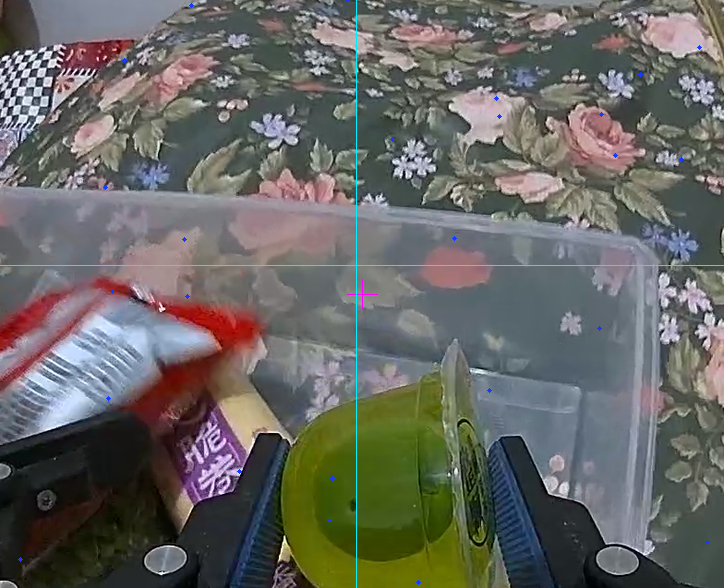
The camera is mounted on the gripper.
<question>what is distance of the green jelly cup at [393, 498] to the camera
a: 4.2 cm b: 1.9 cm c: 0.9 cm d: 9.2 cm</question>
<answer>d: 9.2 cm</answer>
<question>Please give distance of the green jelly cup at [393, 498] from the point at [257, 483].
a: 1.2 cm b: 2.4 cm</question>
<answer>b: 2.4 cm</answer>
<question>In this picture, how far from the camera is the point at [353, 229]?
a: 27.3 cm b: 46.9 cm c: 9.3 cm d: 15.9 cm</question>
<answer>d: 15.9 cm</answer>
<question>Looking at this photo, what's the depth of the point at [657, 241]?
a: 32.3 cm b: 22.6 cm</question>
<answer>b: 22.6 cm</answer>
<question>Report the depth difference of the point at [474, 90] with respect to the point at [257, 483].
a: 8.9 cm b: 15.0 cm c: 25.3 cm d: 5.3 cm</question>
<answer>c: 25.3 cm</answer>
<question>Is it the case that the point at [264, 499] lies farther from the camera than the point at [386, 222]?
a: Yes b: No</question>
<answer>b: No</answer>
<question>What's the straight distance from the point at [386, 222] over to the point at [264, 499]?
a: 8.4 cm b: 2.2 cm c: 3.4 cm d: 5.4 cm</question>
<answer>a: 8.4 cm</answer>
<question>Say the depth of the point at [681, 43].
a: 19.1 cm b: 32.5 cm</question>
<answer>b: 32.5 cm</answer>
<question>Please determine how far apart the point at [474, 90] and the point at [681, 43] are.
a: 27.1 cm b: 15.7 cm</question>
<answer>b: 15.7 cm</answer>
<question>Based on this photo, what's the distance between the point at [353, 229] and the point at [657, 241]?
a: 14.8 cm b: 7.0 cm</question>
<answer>a: 14.8 cm</answer>
